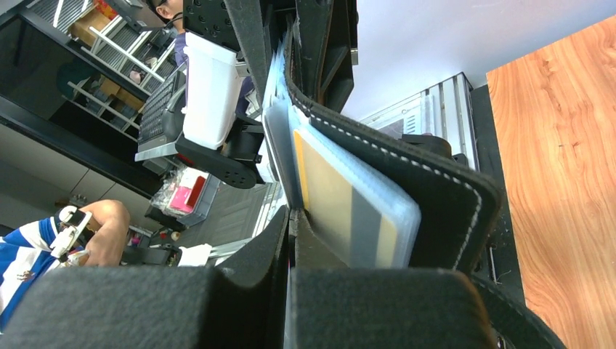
Operator: Give the depth of pixel (x=580, y=257) relative to the camera.
Robot: 33.9 centimeters
Operator: Less than 800 centimeters from the camera: is that where pixel (x=139, y=95) is?
Robot: Yep
Operator: distance from camera to pixel (x=412, y=116)?
Robot: 66.3 centimeters
Operator: How much farther away does pixel (x=282, y=142) sit than pixel (x=464, y=238)?
Robot: 4.7 centimeters
Operator: distance pixel (x=112, y=230) and pixel (x=139, y=95)
Robot: 374.4 centimeters
Operator: What depth would a depth sensor at the camera report for pixel (x=112, y=230)?
Robot: 90.1 centimeters
Operator: Along the viewing direction, how far away is pixel (x=111, y=56)?
Robot: 382.8 centimeters
